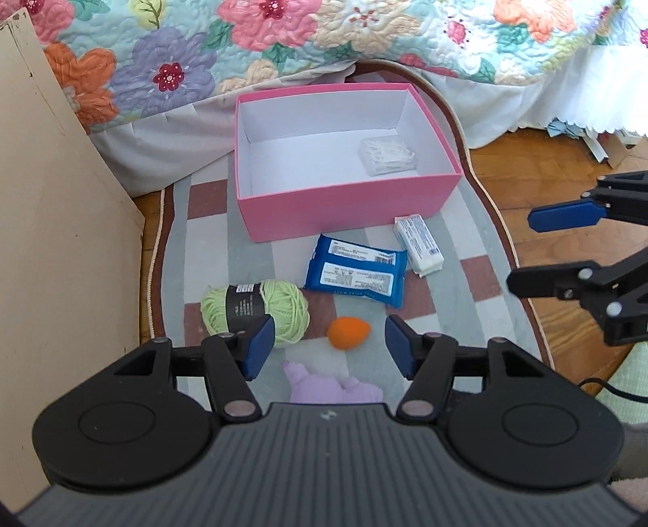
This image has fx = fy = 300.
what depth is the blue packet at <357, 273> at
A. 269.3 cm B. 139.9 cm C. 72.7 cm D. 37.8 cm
D. 37.8 cm
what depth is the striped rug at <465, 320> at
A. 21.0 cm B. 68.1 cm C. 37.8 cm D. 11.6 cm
C. 37.8 cm
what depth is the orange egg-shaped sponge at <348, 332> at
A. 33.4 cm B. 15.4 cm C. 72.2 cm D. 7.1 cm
A. 33.4 cm
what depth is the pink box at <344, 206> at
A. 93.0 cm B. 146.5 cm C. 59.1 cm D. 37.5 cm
D. 37.5 cm
